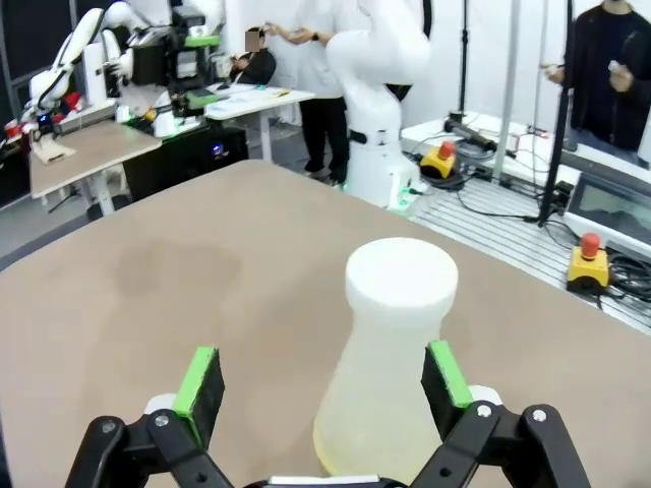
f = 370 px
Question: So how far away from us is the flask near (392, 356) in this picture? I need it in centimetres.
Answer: ~15.9cm.

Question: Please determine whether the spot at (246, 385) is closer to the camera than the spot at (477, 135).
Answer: Yes.

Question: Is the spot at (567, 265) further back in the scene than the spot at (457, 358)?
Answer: Yes.

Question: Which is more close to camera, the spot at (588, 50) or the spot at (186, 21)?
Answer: The spot at (186, 21).

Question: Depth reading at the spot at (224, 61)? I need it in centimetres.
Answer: ~395.9cm.

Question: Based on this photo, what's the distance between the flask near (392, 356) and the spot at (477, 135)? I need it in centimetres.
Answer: ~103.0cm.

